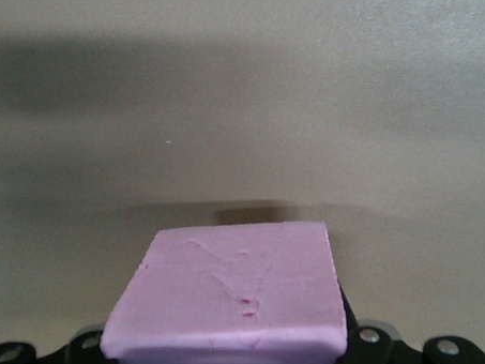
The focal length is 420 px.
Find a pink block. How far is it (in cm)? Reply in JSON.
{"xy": [229, 311], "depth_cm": 10.7}
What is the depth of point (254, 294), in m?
0.113
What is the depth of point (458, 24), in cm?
16.2
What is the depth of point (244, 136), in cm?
17.6
